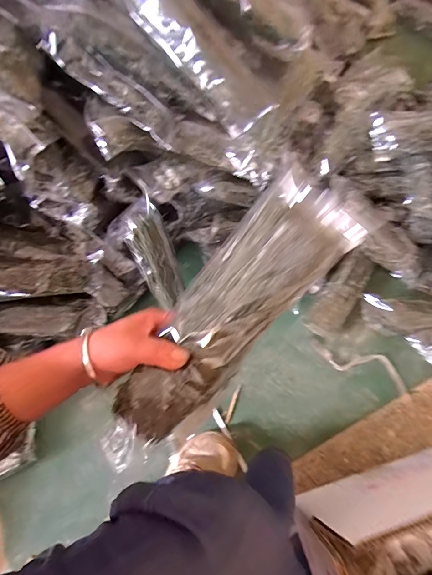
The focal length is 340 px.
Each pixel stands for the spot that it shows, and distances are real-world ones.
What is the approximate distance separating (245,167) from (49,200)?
1.186ft

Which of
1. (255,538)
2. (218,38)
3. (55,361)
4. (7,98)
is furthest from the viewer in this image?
(218,38)

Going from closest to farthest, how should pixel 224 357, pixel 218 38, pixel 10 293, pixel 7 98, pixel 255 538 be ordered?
1. pixel 255 538
2. pixel 224 357
3. pixel 7 98
4. pixel 218 38
5. pixel 10 293

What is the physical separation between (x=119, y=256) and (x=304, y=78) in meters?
0.492

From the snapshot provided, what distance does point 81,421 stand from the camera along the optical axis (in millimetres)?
651

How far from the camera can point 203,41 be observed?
20.70 inches

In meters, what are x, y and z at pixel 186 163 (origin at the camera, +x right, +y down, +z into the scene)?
(-0.056, -0.234, 0.642)

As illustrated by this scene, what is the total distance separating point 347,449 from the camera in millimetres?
628

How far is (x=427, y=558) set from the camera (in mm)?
341

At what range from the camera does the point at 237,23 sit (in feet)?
1.973

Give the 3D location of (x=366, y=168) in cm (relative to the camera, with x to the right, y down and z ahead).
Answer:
(32.4, -25.6, 73.1)

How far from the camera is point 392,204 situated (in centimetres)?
75.4

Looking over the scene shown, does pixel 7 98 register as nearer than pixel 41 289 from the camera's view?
Yes

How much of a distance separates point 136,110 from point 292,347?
0.523m

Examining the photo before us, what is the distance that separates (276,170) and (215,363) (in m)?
0.467

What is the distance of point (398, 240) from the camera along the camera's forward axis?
27.76 inches

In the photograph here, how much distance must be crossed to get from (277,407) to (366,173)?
530 mm

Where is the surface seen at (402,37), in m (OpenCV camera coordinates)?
(0.638, -0.854, 1.158)

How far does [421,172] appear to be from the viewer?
68.6 centimetres

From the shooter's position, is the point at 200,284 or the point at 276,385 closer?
the point at 200,284

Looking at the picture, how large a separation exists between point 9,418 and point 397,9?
5.094 ft

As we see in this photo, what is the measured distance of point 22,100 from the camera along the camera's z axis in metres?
0.513
